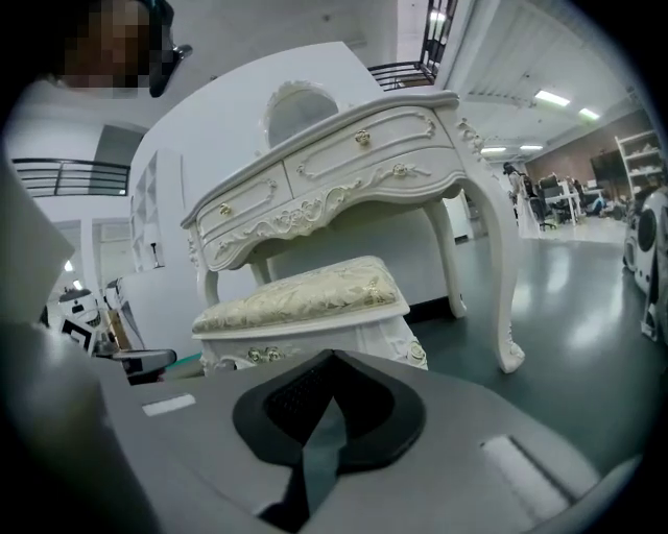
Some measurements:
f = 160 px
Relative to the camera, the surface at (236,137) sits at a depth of 0.779 metres.
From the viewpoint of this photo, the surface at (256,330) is 0.176 metres away.
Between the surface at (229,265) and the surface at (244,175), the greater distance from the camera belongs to the surface at (229,265).
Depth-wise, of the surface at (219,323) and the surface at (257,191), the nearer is the surface at (219,323).
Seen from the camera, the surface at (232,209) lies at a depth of 0.387 metres.
